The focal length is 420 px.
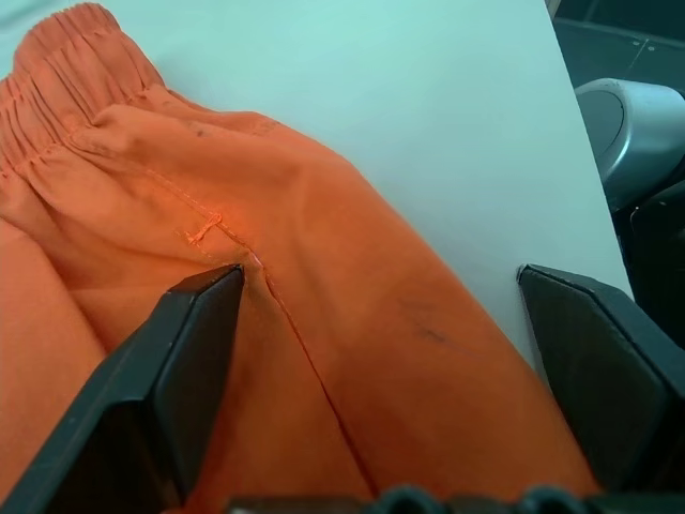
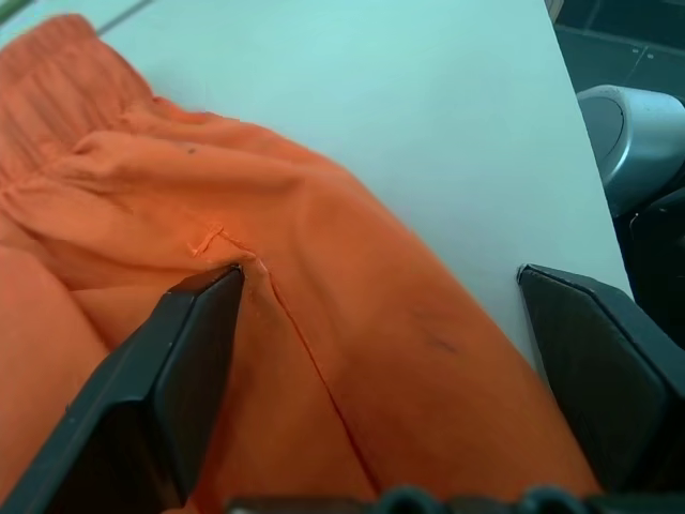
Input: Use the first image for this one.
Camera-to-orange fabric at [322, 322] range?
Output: ~91 mm
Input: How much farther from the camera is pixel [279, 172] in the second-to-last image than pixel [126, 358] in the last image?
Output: 42 mm
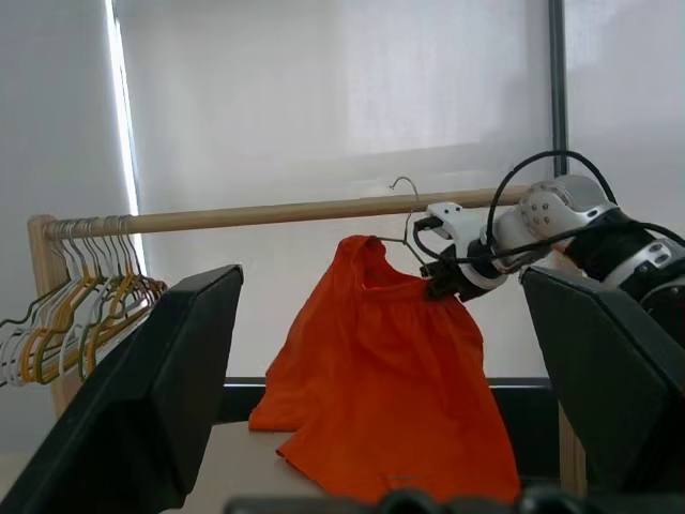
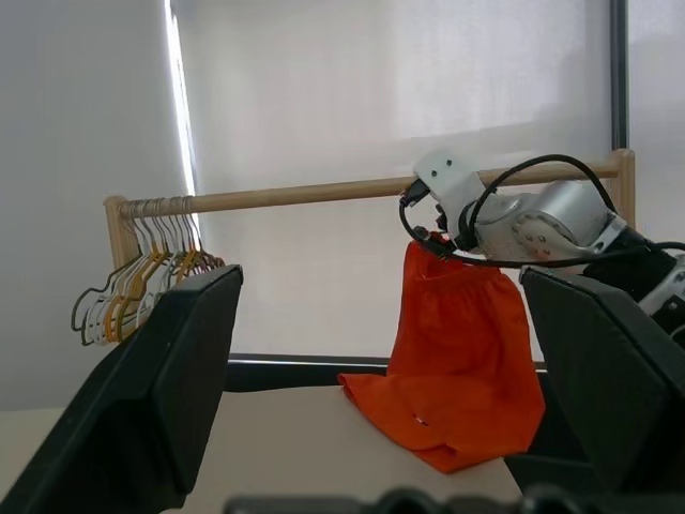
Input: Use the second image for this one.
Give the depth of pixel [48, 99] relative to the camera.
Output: ~120 mm
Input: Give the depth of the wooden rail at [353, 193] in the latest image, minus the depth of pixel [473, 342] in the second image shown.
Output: 659 mm
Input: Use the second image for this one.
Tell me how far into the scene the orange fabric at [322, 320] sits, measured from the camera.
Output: ~92 mm
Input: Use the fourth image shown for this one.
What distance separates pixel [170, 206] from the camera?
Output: ~742 mm
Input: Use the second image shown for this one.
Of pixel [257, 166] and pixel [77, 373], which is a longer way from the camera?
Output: pixel [257, 166]
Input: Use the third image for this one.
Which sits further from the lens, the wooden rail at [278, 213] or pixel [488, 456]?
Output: the wooden rail at [278, 213]
